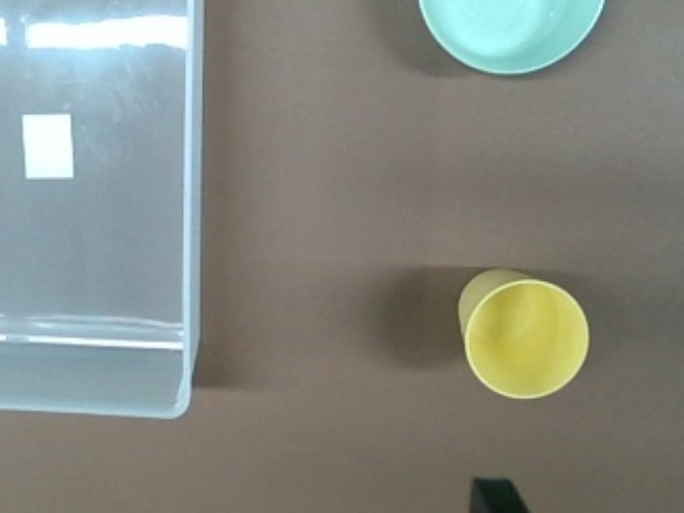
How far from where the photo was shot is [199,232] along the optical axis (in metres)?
0.572

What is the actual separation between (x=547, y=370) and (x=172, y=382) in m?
0.246

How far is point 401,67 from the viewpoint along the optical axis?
0.562 m

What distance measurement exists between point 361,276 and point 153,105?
0.193 metres

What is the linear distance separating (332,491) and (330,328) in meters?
0.127

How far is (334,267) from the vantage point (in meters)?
0.588

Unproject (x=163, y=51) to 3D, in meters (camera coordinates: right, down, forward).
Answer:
(-0.125, -0.144, 0.554)

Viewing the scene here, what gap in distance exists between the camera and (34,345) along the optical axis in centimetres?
59.0

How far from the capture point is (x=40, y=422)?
60.2cm

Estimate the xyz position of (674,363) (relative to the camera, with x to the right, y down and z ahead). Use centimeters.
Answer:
(24.1, 7.7, 60.9)

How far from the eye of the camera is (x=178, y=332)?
1.946ft

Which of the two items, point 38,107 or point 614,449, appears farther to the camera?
point 614,449

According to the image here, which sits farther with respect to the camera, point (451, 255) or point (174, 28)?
point (451, 255)

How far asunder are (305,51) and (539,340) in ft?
0.843

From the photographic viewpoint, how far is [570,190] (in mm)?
582

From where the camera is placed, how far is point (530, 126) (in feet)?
1.880

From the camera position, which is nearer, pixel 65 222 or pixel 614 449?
pixel 65 222

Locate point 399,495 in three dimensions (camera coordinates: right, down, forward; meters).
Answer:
(0.042, 0.179, 0.623)

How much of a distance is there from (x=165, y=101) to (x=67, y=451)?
275mm

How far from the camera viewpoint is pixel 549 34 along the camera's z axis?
55.2 cm

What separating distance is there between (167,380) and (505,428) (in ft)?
0.829
